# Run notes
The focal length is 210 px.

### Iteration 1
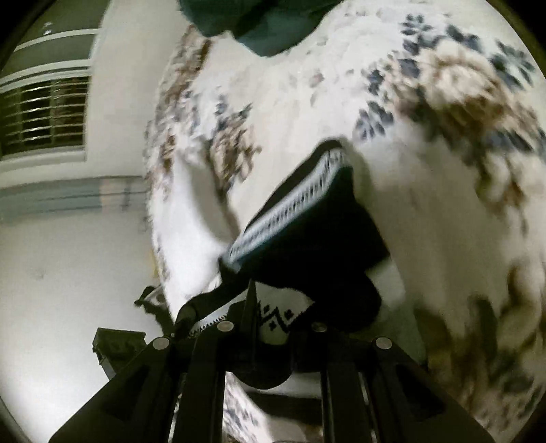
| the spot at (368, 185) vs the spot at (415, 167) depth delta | 4.1 cm |

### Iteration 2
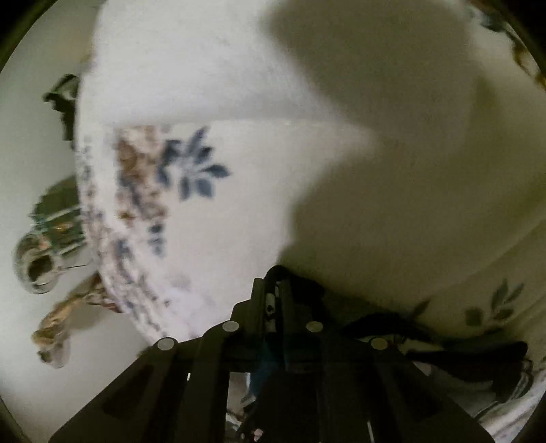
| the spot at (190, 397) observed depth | 4.1 cm |
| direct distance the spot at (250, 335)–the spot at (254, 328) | 0.4 cm |
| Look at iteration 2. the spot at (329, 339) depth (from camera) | 7.1 cm |
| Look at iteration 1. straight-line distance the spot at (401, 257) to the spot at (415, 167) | 8.4 cm |
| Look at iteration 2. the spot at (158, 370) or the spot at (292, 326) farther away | the spot at (292, 326) |
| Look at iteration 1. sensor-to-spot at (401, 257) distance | 16.8 cm |
